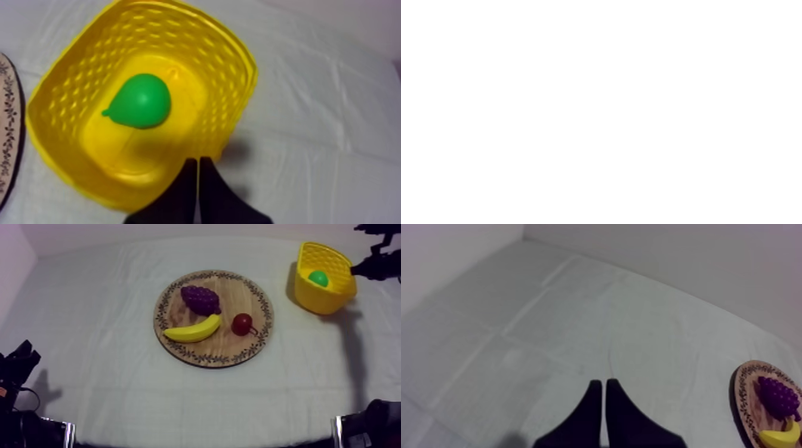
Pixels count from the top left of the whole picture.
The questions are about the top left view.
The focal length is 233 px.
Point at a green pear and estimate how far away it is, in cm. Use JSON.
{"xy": [141, 101], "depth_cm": 25.6}
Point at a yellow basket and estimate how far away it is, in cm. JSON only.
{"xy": [65, 95], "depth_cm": 21.5}
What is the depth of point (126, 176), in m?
0.264
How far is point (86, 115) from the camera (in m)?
0.265
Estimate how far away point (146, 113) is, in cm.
26.2
